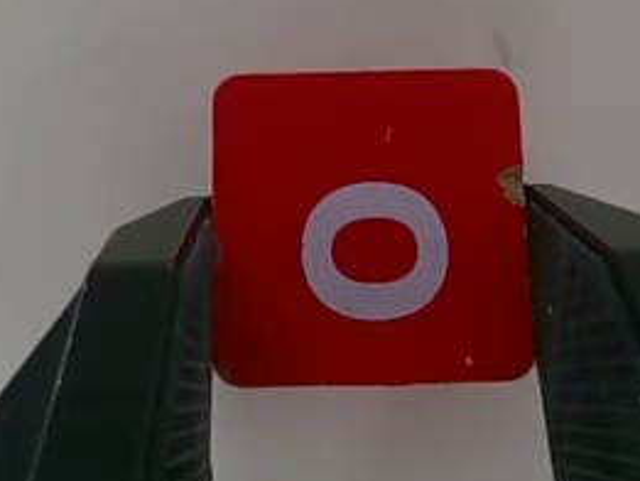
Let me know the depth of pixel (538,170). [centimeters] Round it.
Close to 11 cm.
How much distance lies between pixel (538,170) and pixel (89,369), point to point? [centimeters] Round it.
Close to 6 cm.
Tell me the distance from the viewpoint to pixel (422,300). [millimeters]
95 mm or so.
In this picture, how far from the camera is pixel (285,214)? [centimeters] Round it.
Close to 10 cm.
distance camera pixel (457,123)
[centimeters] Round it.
Looks like 10 cm.
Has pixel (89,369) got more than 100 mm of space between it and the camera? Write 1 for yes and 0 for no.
0
